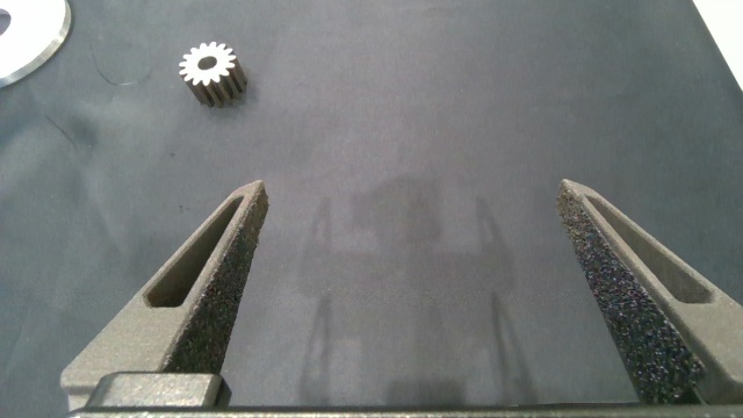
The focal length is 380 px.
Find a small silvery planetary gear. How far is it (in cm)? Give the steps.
Pixel: (213, 74)
Opposite edges: (198, 46), (226, 102)
Apparent span = sqrt((226 - 198)^2 + (102 - 46)^2) = 63 px
Physical span ≈ 4.5 cm
Distance from the camera = focal length * physical span / apparent span = 380 * 4.5 / 63 = 27.1 cm
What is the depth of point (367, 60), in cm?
29.9
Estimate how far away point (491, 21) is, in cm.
31.2
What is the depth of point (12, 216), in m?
0.254
